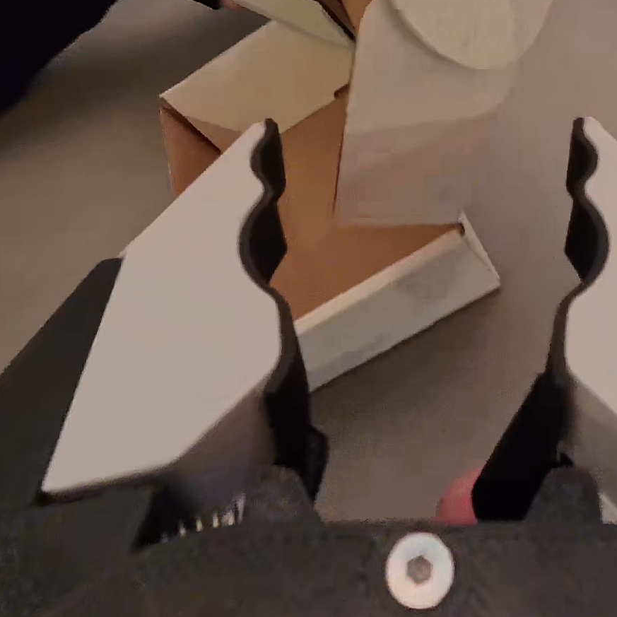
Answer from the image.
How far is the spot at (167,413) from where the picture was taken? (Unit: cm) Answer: Approximately 7.5 cm.
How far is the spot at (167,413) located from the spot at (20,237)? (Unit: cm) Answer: Approximately 37.3 cm.
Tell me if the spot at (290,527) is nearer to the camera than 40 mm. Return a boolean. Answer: False
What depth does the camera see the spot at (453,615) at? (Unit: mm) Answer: Approximately 53 mm.
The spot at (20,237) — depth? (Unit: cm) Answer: Approximately 40.7 cm.
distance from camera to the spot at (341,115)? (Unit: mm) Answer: Approximately 291 mm.
